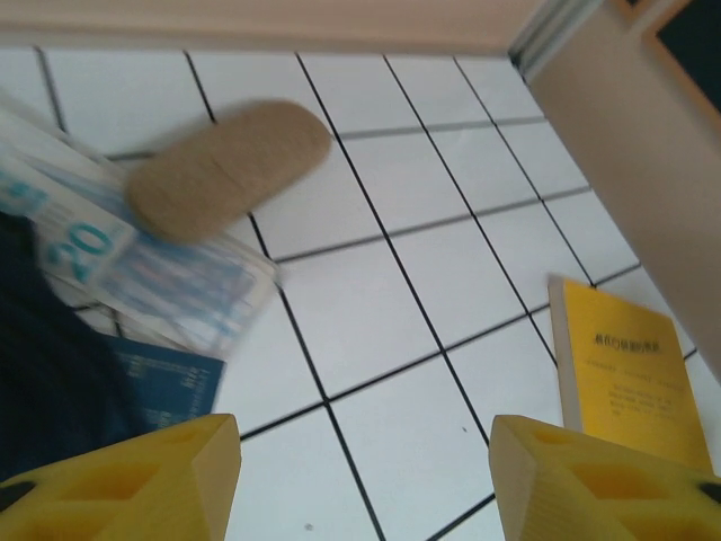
How far does the hand need to go straight ahead to be even with the tan pencil case at column 225, row 167? (in inches) Use a full sentence. Along the gripper's pointing direction, the tan pencil case at column 225, row 167 lies ahead of the fingertips by 8.3 in.
Give the depth of the dark blue book at column 167, row 384 relative to the camera. (in inches) Use a full sentence. The distance between the lens and the dark blue book at column 167, row 384 is 9.3 in.
How far to the side of the end effector does the dark blue book at column 167, row 384 lie? (in inches) Use a full sentence. To line the gripper up with the dark blue book at column 167, row 384, it needs to move 4.1 in to the left.
Lining up with the tan pencil case at column 225, row 167 — what's the left/right and up/down move for the gripper? (in inches) Use a full sentence. To center the tan pencil case at column 225, row 167 on the tool axis, the gripper moves 3.4 in to the left and 0.3 in up.
